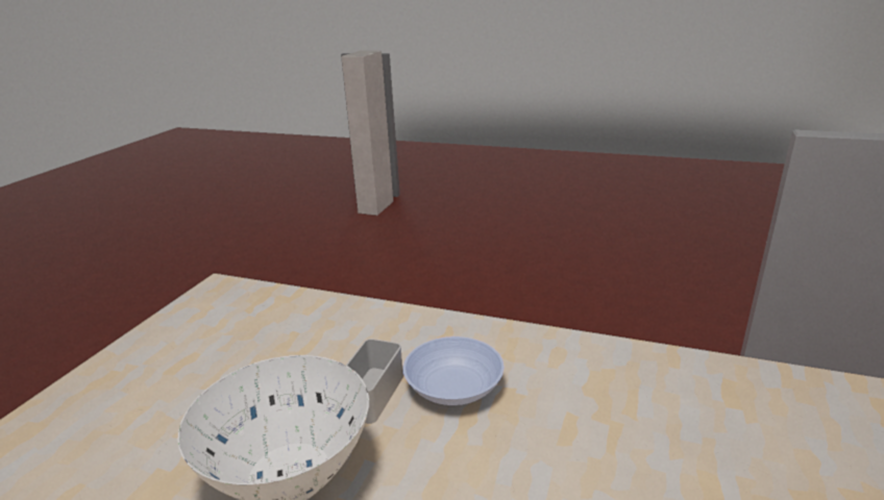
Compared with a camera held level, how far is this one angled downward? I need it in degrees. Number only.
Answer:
26
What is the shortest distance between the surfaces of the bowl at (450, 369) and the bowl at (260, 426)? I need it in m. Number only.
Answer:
0.09
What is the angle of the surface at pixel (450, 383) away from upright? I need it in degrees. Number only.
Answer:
90
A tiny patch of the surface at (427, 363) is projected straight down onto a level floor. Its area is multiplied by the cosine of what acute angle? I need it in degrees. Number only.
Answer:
45
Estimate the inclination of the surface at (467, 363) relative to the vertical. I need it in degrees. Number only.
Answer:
53
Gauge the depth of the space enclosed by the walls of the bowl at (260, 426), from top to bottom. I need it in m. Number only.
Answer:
0.08
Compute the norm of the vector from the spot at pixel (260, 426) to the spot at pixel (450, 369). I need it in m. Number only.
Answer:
0.25
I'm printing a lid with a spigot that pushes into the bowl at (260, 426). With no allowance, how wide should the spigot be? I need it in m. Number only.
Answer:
0.18
